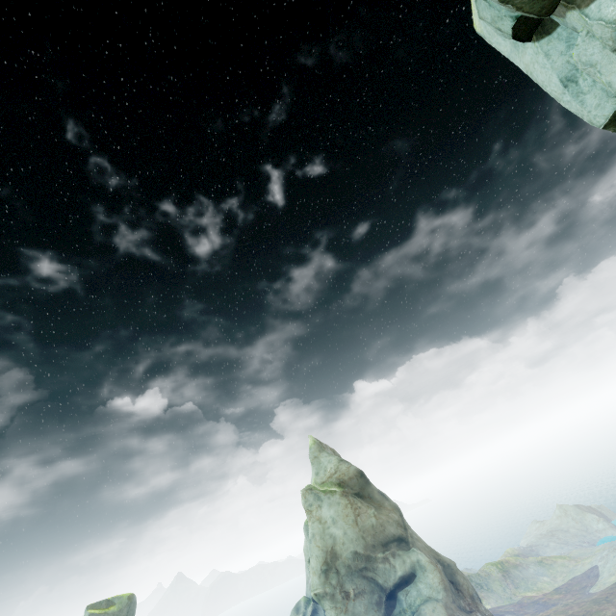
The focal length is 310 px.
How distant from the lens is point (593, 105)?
6.26 metres

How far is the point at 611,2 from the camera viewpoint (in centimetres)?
464

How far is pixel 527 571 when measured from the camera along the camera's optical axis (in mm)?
54188

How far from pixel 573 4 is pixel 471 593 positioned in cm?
4574

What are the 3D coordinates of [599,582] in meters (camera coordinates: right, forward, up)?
(41.39, 43.78, -39.06)

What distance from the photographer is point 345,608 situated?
32156 millimetres

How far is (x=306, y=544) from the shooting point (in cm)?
4281

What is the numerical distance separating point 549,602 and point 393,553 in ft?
103

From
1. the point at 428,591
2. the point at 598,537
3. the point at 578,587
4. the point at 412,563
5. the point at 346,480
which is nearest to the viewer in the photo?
the point at 428,591

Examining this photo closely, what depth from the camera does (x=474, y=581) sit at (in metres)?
54.2

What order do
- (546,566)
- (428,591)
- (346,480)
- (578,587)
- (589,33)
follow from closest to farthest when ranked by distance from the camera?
(589,33)
(428,591)
(346,480)
(578,587)
(546,566)

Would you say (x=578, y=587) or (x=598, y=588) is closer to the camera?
(x=598, y=588)

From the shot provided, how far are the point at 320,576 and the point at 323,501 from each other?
23.3ft

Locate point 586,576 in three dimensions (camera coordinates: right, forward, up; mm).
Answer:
(42605, 47094, -40986)

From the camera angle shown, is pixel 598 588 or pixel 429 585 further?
pixel 598 588

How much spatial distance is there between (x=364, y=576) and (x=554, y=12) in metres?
44.6

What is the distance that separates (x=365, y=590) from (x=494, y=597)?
35.5m

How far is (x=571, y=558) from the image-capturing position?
2137 inches

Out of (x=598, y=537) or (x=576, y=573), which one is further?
(x=598, y=537)

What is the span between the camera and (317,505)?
38.9 metres

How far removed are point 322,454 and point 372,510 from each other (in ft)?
32.0

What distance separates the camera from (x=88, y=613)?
145 ft

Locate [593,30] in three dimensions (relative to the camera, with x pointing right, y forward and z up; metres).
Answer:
(4.65, 5.02, 4.52)
